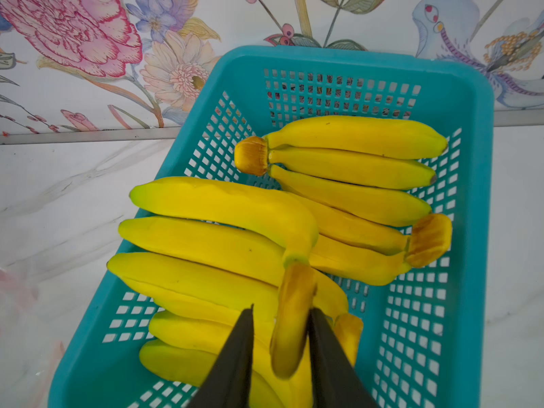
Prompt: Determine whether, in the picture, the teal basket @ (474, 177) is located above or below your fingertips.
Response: In the picture, the teal basket @ (474, 177) is above the fingertips.

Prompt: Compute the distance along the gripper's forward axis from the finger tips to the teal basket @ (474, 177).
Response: Approximately 3.6 in.

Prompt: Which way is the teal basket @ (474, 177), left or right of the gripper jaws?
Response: Looks like right.

